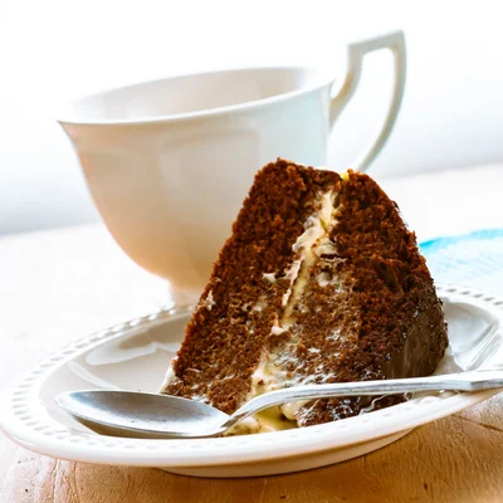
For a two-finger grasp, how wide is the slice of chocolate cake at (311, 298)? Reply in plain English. Somewhere near 0.066 m.
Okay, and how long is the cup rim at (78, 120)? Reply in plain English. It measures roughly 0.092 m.
